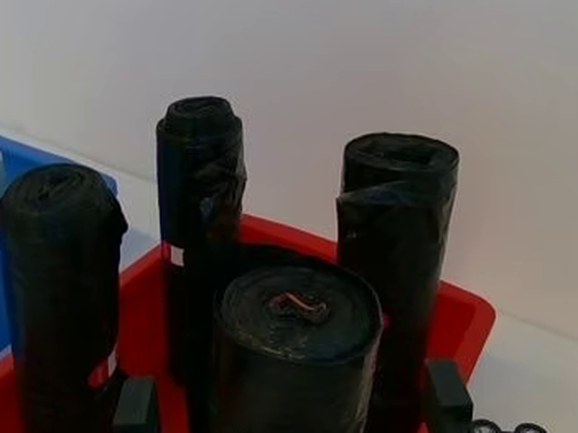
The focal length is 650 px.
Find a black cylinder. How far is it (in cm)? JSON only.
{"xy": [60, 221], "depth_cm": 20.8}
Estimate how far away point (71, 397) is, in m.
0.242
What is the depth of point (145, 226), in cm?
50.6
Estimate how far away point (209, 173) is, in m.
0.293
